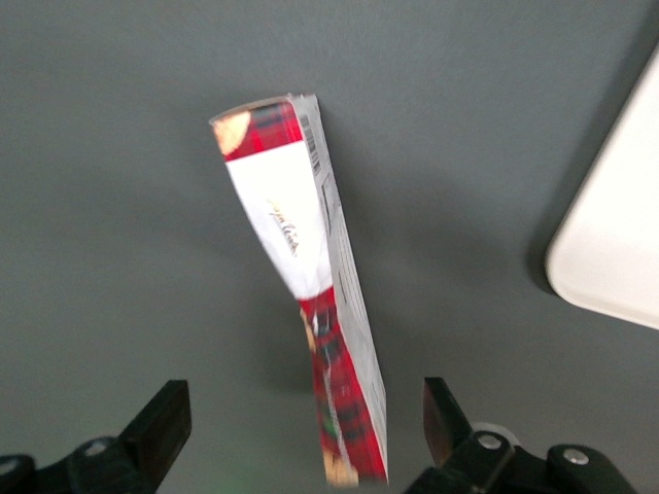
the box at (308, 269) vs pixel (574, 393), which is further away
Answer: pixel (574, 393)
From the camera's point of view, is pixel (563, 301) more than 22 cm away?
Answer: yes
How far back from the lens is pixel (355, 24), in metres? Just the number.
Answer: 0.232
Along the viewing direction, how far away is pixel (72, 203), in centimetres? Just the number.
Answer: 29.6
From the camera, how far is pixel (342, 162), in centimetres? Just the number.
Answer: 26.4
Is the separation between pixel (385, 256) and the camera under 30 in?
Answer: yes
